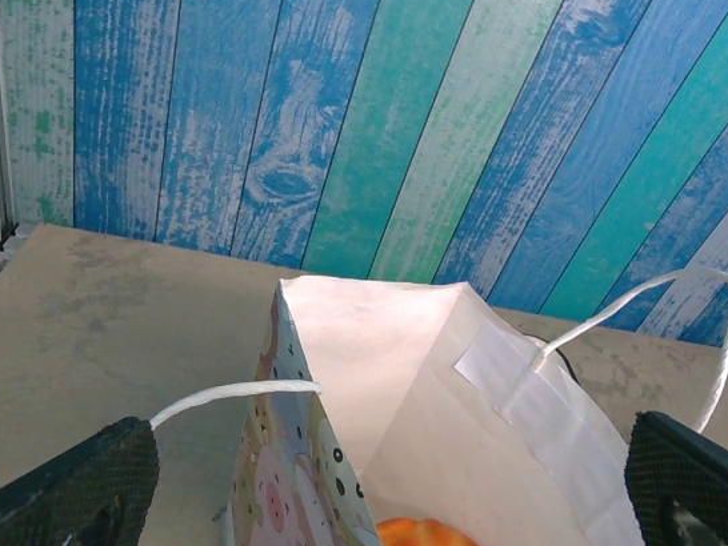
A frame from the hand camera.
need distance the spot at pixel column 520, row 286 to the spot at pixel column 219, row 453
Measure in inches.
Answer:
19.7
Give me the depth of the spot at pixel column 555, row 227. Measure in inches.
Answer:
28.3
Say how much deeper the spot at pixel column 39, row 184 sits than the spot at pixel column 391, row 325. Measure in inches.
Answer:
12.2
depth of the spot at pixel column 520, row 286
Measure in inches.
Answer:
30.7
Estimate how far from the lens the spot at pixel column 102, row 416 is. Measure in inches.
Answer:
18.2
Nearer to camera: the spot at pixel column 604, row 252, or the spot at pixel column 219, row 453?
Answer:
spot at pixel column 219, row 453
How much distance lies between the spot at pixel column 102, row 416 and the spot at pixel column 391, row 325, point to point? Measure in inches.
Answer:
12.0
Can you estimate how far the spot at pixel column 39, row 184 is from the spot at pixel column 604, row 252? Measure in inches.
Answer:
29.5
